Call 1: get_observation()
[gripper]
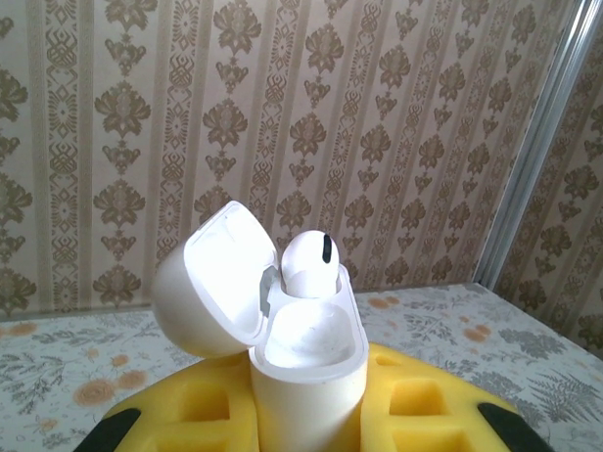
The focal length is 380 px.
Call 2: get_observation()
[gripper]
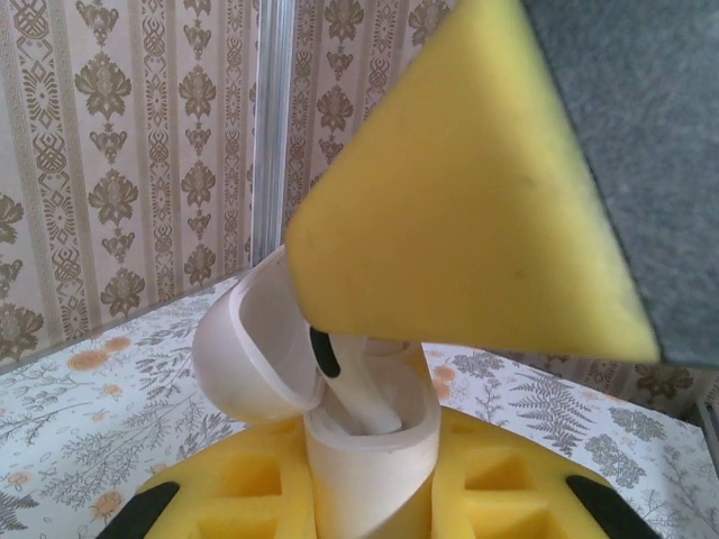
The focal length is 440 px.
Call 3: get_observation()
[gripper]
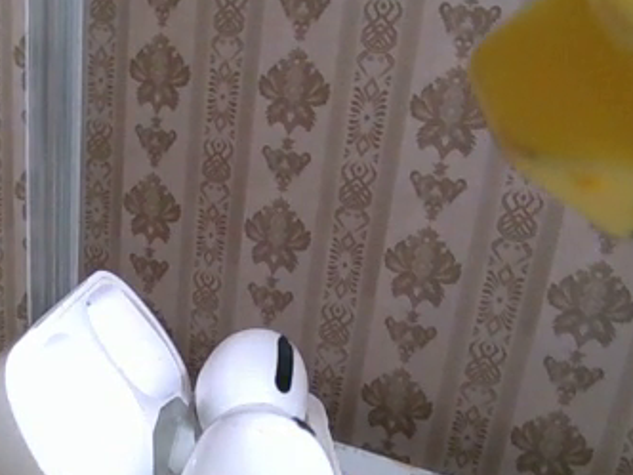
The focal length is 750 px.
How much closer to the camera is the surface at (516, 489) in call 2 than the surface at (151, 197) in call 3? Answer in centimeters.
69.0
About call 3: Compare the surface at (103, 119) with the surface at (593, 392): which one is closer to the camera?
surface at (593, 392)
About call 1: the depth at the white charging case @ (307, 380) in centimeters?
5.8
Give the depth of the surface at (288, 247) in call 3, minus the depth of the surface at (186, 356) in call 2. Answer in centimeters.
18.0
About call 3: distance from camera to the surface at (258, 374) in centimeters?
9.0
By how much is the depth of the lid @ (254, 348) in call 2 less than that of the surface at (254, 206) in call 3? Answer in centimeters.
66.2
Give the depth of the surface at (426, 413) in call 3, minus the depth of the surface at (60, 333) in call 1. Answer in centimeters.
18.9
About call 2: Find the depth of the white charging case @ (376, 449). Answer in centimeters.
5.8
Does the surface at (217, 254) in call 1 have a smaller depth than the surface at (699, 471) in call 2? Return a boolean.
True
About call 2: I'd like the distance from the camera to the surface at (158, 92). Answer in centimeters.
57.7
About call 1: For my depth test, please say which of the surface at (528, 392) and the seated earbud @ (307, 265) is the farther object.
surface at (528, 392)
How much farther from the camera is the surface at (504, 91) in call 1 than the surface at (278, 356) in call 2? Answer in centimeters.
72.4
